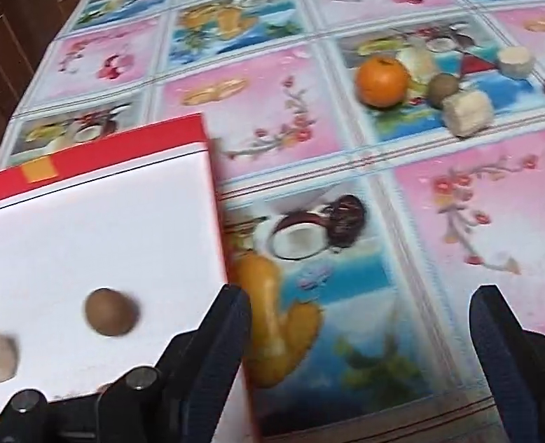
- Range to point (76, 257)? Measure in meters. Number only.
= 0.237
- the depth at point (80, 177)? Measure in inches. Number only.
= 10.7
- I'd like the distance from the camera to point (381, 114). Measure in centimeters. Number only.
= 26.4
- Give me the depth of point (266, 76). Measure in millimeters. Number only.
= 314
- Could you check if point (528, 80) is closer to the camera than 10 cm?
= No
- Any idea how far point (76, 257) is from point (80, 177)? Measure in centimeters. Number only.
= 6.1
